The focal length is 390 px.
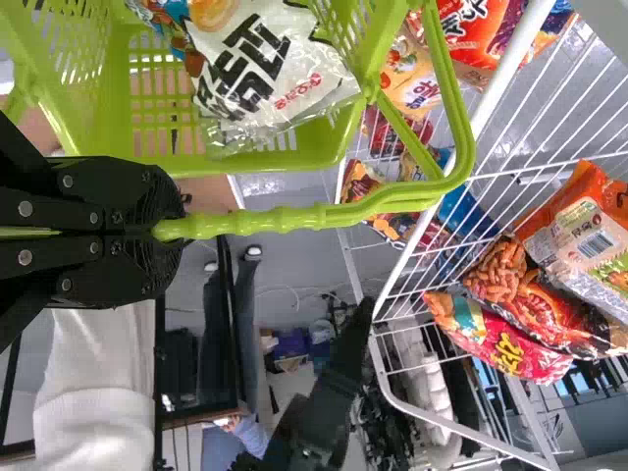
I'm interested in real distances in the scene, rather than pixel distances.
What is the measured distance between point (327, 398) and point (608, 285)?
0.333m

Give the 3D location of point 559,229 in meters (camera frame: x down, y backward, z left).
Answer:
(-0.003, -0.399, -0.257)

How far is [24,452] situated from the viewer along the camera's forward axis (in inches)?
60.60

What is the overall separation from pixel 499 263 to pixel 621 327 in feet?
0.481

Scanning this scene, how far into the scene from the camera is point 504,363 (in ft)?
2.071

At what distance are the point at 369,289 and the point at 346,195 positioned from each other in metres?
2.640

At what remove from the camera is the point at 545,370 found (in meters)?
0.577

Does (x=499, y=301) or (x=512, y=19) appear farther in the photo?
(x=499, y=301)

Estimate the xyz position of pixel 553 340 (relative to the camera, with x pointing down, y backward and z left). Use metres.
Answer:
(0.148, -0.516, -0.325)

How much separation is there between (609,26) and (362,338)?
216 mm

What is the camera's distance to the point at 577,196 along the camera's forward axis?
1.197ft

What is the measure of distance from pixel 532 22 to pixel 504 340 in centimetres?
52.2

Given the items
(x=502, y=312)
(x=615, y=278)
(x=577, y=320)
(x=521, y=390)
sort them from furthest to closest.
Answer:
1. (x=521, y=390)
2. (x=502, y=312)
3. (x=577, y=320)
4. (x=615, y=278)

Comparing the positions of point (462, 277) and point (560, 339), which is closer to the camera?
point (560, 339)

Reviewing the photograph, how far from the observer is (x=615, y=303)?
40.5cm

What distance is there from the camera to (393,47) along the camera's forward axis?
0.461 m

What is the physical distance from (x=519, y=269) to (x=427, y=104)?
10.39 inches

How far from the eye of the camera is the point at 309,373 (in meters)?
3.864

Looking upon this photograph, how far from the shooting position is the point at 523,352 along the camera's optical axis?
580 millimetres

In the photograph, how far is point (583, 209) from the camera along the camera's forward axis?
369 millimetres

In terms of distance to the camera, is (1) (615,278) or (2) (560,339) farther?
(2) (560,339)

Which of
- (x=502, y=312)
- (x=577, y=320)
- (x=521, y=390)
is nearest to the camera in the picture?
(x=577, y=320)

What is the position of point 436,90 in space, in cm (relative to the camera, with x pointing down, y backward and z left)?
(-19.5, -53.0, -17.0)
